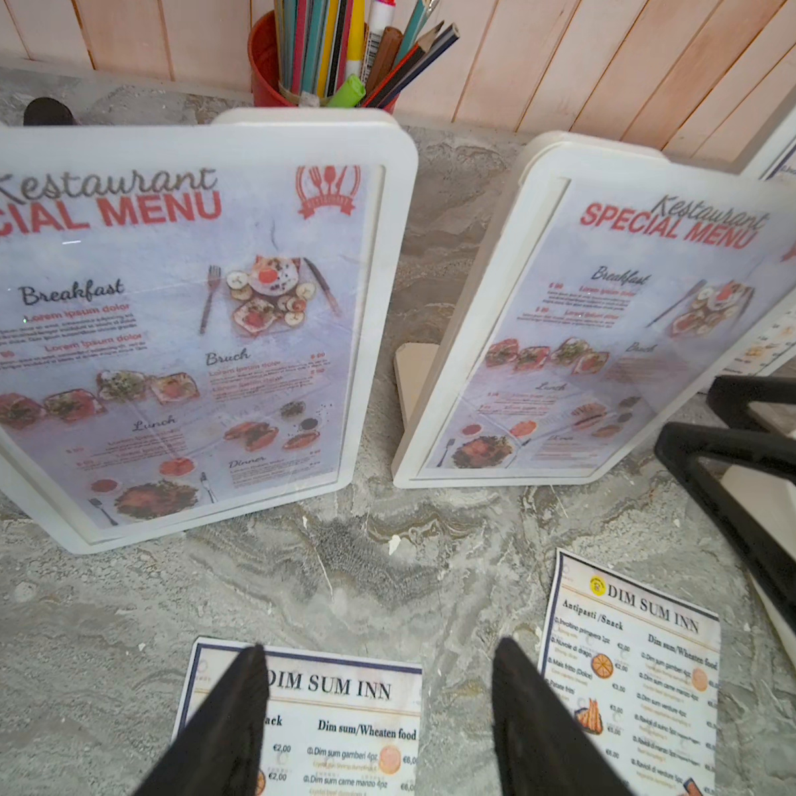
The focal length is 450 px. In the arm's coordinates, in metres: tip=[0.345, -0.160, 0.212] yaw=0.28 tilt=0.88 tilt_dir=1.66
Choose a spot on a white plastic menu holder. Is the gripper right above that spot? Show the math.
White plastic menu holder: pixel (113, 300)
Where the gripper would land: (304, 623)
Offset right in the picture ≈ -0.079 m
Offset up in the picture ≈ 0.094 m
Picture right, in the arm's axes = (cos(yaw), sin(yaw)) = (cos(0.28), sin(0.28)) = (0.961, 0.276)
Picture up, in the arm's axes = (-sin(yaw), cos(yaw)) = (-0.276, 0.961)
Move = offset right × picture right + offset up × picture up = -0.079 × (0.961, 0.276) + 0.094 × (-0.276, 0.961) = (-0.102, 0.069) m
Goal = tip + move = (0.345, -0.160) + (-0.102, 0.069) = (0.243, -0.091) m
Length of the move = √((-0.102)² + 0.069²) = 0.123 m
Lined up (within 0.02 m)? 0.123 ≥ 0.02, so no
